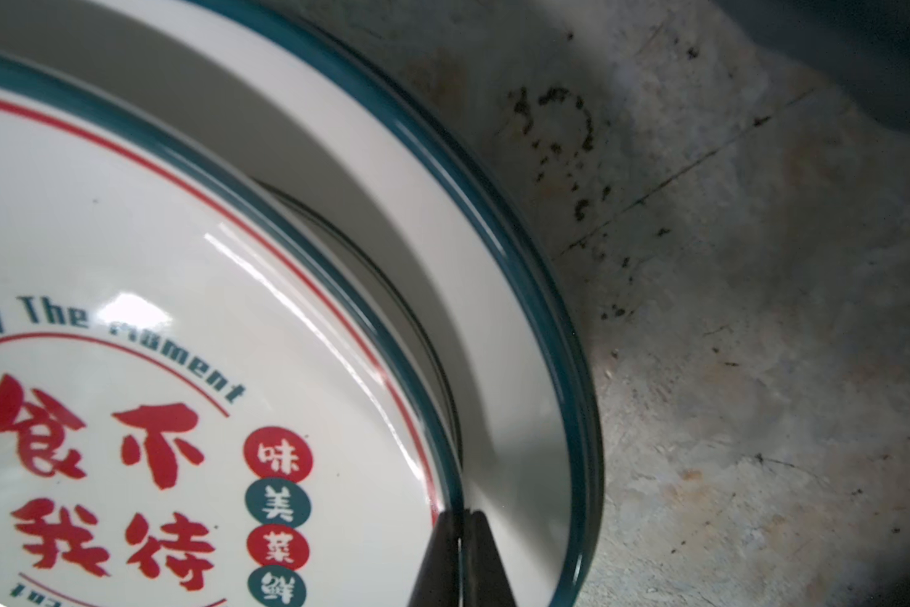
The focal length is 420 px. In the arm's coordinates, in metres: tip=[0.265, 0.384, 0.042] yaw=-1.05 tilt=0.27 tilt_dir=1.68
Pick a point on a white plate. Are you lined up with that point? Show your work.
White plate: at (143, 402)
Going straight down, the gripper lands at: (469, 476)
Error right in the picture ≈ -0.076 m
Error up in the picture ≈ 0.022 m
Picture right, in the arm's axes = (cos(yaw), sin(yaw)) = (cos(-1.05), sin(-1.05)) = (0.498, -0.867)
Picture up, in the arm's axes = (-sin(yaw), cos(yaw)) = (0.867, 0.498)
Move = error right × picture right + error up × picture up = -0.076 × (0.498, -0.867) + 0.022 × (0.867, 0.498) = (-0.019, 0.077) m
Goal = tip + move = (0.265, 0.384) + (-0.019, 0.077) = (0.246, 0.461) m
Length of the move = √((-0.019)² + 0.077²) = 0.079 m
Lined up (within 0.02 m)? 0.079 ≥ 0.02, so no
